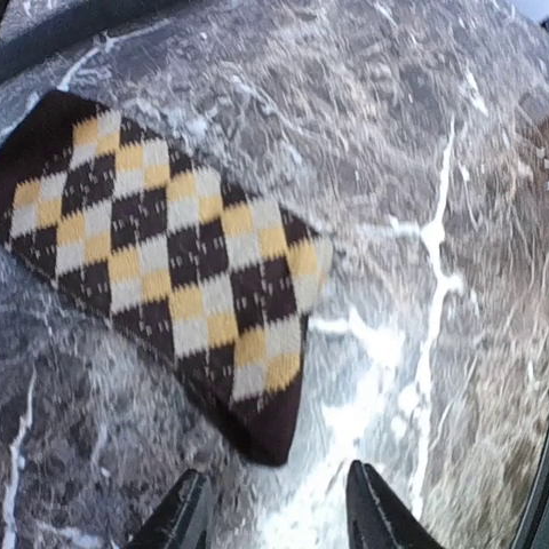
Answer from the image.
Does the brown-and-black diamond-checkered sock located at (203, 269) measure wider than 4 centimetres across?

Yes

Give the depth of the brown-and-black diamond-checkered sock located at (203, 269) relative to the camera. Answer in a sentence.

It's about 14.9 centimetres away.

